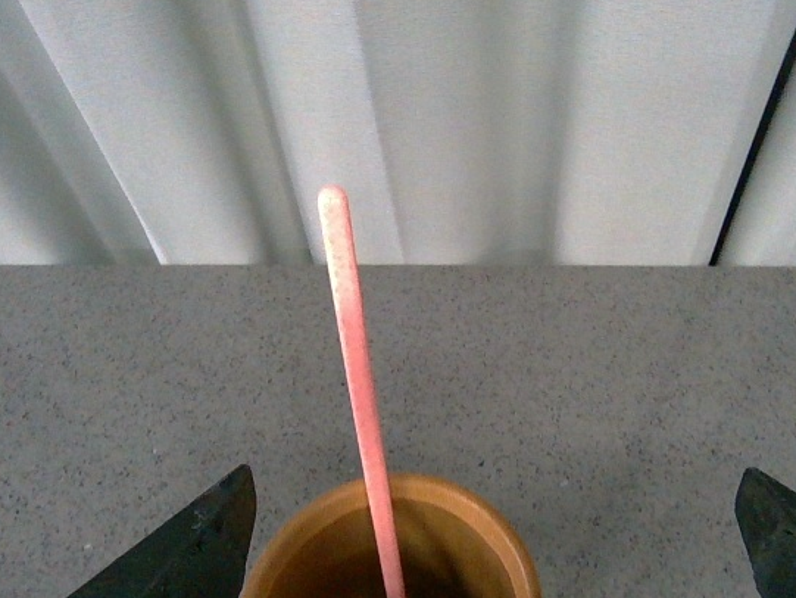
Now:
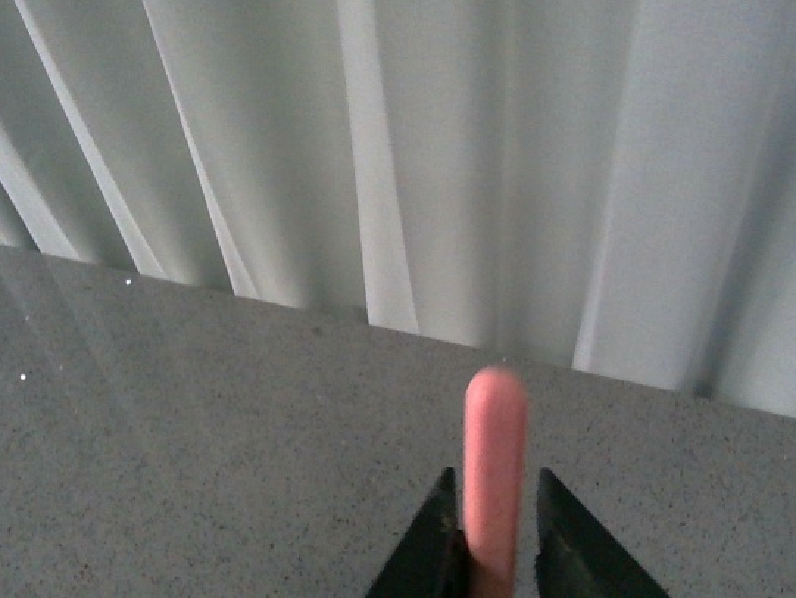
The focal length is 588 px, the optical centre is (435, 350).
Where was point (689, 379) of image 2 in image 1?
[266, 250]
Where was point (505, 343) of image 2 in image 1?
[105, 255]
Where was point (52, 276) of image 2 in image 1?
out of view
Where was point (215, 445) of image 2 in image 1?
out of view
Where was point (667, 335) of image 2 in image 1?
[212, 210]
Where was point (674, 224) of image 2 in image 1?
[135, 89]
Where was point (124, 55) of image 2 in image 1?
out of view
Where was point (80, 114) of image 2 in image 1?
out of view
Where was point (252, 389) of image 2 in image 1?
out of view
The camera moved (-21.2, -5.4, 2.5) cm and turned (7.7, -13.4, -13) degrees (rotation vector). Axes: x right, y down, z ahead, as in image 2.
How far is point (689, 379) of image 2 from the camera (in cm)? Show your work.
Same point in image 1: (266, 250)
Lens distortion: small
Corrected for the turn = (266, 250) rotated by (-7.7, 13.4, 13) degrees = (425, 313)
Disparity in x = 425 − 689 = -264 px
Pixels from centre = 425 − 435 = -10 px
Depth = (focal length × move right − pixels from centre × move ahead) / disparity = (588 × (-21.2) − (-10) × 2.5) / (-264) = (-12465.6 − (-25)) / (-264) = -12440.6 / (-264) = 47.1 cm
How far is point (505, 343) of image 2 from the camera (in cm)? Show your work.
Same point in image 1: (105, 255)
Lens distortion: small
Corrected for the turn = (105, 255) rotated by (-7.7, 13.4, 13) degrees = (288, 290)
Disparity in x = 288 − 505 = -217 px
Pixels from centre = 288 − 435 = -147 px
Depth = (focal length × move right − pixels from centre × move ahead) / disparity = (588 × (-21.2) − (-147) × 2.5) / (-217) = (-12465.6 − (-367.5)) / (-217) = -12098.1 / (-217) = 55.8 cm
